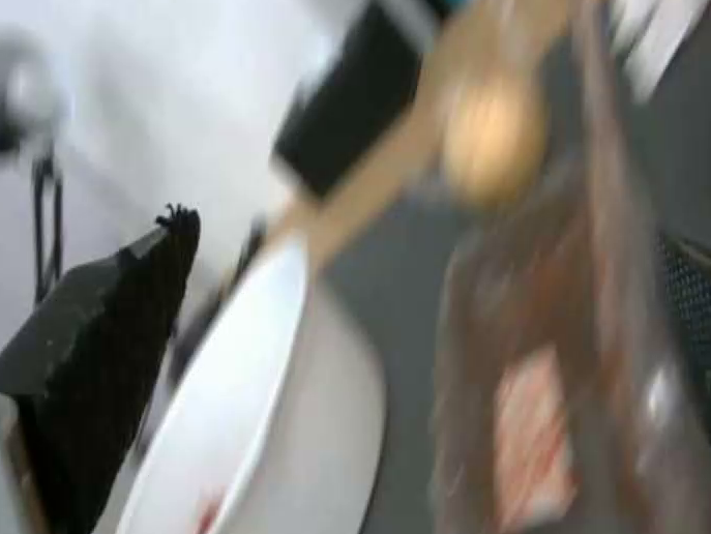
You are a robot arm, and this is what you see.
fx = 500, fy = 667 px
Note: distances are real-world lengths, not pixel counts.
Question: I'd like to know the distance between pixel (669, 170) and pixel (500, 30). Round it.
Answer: 33 cm

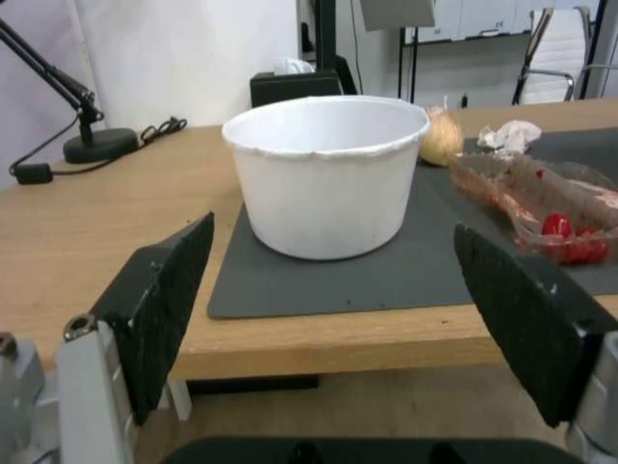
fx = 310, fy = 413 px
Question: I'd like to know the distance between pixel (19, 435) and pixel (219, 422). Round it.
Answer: 116 cm

